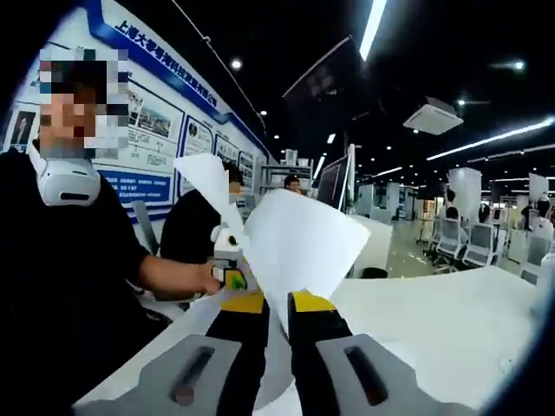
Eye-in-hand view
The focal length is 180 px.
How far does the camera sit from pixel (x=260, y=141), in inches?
Depth: 184.8in.
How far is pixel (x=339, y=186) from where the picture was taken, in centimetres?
About 61.3cm.
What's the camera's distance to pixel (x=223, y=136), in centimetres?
It's roughly 272.6cm from the lens.
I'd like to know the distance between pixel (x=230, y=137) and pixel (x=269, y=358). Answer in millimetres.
3270mm or so.
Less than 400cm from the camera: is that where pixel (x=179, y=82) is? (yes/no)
yes
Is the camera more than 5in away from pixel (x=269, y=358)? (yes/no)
yes
